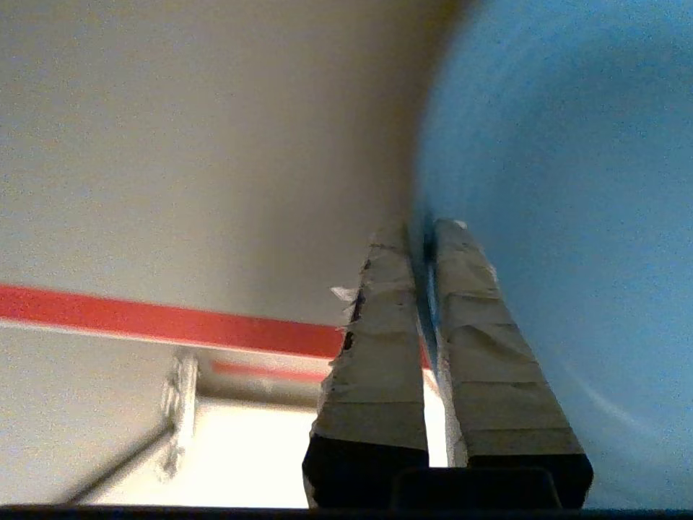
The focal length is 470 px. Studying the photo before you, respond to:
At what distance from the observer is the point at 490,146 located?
5.79 inches

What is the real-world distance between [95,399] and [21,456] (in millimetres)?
65

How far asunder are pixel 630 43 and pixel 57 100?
0.17 meters

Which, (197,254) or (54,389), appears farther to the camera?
(54,389)

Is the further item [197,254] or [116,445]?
[116,445]

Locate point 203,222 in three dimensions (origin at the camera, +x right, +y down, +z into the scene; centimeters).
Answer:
(-3.9, -1.0, 13.1)

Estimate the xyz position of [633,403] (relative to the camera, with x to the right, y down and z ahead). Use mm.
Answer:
(95, 47, 147)

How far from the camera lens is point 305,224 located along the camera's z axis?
13.4 cm

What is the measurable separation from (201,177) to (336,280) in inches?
1.83

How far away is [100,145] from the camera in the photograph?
0.13 meters

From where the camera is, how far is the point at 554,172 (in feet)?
0.49

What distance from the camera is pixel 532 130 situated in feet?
0.48

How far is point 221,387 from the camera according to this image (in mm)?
516

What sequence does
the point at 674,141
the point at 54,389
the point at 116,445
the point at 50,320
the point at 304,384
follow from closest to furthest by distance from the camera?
1. the point at 50,320
2. the point at 674,141
3. the point at 54,389
4. the point at 116,445
5. the point at 304,384

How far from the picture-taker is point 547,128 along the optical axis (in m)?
0.15

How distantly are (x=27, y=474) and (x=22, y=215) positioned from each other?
16.0 centimetres

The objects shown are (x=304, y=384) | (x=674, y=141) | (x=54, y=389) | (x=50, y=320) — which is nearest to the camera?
(x=50, y=320)

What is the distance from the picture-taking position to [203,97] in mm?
133

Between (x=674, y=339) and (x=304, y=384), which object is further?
(x=304, y=384)

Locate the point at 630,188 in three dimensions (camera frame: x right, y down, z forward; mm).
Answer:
(95, -24, 150)

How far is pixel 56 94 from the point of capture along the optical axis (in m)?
0.13

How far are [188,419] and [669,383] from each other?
40.3 centimetres

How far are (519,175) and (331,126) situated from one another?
62 millimetres
